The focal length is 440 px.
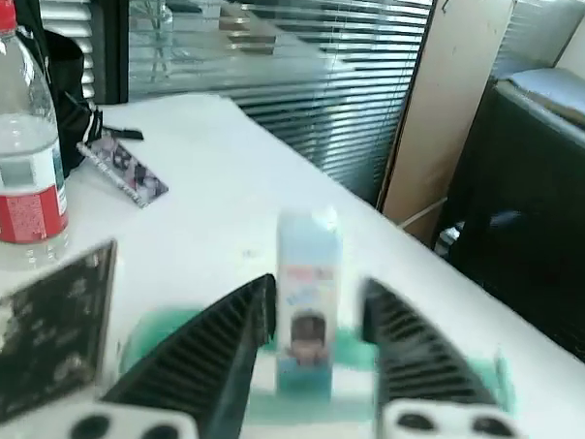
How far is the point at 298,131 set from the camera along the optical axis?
39.19 inches

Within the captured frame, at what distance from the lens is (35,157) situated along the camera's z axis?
1.062 feet

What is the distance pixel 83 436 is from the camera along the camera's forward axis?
7.0 cm

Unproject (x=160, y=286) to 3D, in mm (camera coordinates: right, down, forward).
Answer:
(-122, 62, 408)

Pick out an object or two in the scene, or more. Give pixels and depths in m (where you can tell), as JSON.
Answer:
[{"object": "pouch", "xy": [157, 329]}, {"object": "box", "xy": [308, 310], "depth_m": 0.128}, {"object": "small patterned card", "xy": [127, 171], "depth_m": 0.487}, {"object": "water bottle", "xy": [20, 150]}]

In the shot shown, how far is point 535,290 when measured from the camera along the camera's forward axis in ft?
1.959

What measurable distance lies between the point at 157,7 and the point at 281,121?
1.166 ft

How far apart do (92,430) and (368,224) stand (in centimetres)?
49.9

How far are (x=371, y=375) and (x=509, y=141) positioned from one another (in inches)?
13.73

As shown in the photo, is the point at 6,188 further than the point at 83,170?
No

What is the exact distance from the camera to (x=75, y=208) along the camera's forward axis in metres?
0.461

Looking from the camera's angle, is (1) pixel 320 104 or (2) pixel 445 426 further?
(1) pixel 320 104

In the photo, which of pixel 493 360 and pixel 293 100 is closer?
pixel 493 360

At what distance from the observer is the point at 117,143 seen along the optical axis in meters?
0.495

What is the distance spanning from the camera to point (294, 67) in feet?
2.913

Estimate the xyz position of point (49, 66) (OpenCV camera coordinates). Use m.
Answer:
(-0.219, -0.138, 0.402)

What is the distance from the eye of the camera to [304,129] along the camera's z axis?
100.6 cm

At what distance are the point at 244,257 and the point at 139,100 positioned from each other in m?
0.366
